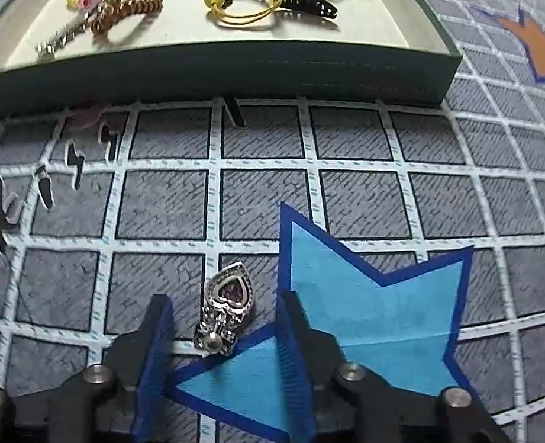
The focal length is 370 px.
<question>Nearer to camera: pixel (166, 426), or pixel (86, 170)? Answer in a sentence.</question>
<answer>In this photo, of pixel (166, 426) and pixel (86, 170), the one closer to the camera is pixel (166, 426).</answer>
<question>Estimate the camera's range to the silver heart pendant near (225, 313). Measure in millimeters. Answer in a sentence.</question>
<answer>Measured from the camera, the silver heart pendant near (225, 313) is 124 millimeters away.</answer>
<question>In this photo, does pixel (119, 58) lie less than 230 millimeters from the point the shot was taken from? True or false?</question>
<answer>True.</answer>
